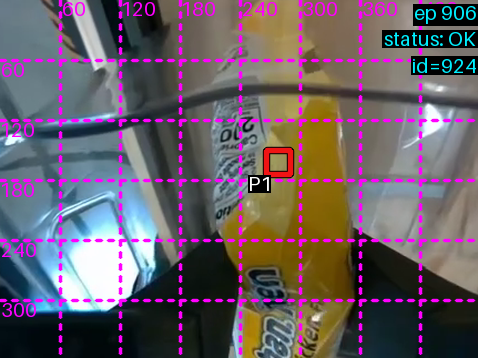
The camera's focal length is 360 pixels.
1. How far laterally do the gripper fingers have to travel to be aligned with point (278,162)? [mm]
Left 5 mm.
